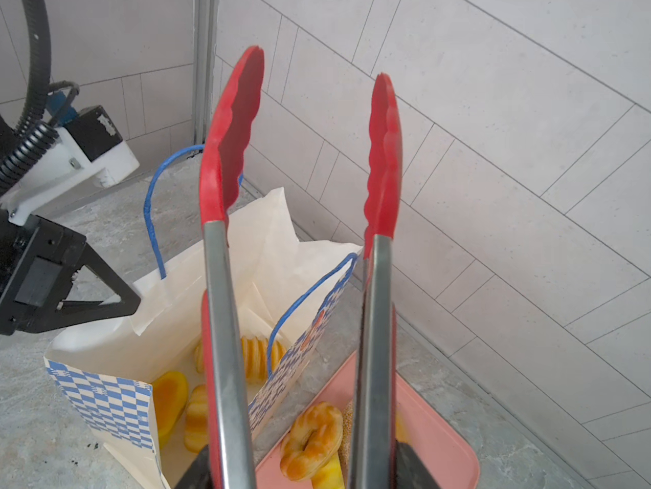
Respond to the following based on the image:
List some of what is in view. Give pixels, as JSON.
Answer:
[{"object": "twisted yellow-brown ring", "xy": [312, 442]}]

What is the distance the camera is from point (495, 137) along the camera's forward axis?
0.496 metres

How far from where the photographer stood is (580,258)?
0.500 metres

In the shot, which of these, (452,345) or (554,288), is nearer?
(554,288)

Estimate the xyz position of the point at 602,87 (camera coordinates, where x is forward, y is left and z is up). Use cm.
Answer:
(41.5, -30.4, 16.0)

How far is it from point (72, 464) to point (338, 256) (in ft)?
1.342

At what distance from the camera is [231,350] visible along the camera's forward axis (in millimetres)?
90

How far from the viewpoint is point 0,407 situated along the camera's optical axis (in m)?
0.403

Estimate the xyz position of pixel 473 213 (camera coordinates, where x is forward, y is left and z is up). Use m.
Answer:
(0.561, -0.229, 0.042)

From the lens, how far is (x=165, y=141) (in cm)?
77.3

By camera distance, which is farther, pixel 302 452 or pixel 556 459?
pixel 556 459

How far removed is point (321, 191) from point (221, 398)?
651 mm

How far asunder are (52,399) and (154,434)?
26.7 cm

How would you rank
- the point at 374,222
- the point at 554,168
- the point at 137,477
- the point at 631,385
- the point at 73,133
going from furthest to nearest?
the point at 631,385
the point at 554,168
the point at 137,477
the point at 73,133
the point at 374,222

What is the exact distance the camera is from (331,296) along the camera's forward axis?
1.192ft

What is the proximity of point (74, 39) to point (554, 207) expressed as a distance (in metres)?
0.739

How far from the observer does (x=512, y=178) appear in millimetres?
506

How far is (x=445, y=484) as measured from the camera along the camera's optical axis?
1.744 ft
